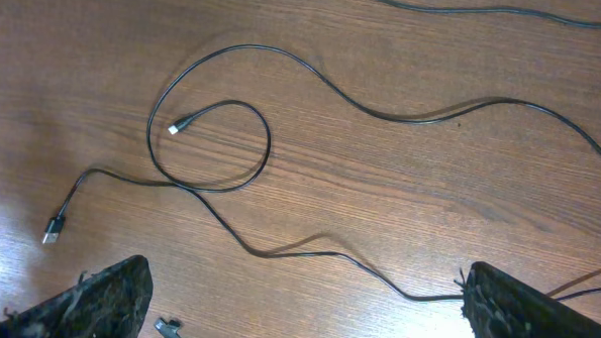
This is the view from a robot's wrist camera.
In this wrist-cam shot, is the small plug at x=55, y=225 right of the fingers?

No.

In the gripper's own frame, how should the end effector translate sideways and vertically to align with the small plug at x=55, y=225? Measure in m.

left 0.283, down 0.147

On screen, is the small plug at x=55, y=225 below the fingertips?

No.

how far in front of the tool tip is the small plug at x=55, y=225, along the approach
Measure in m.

0.219

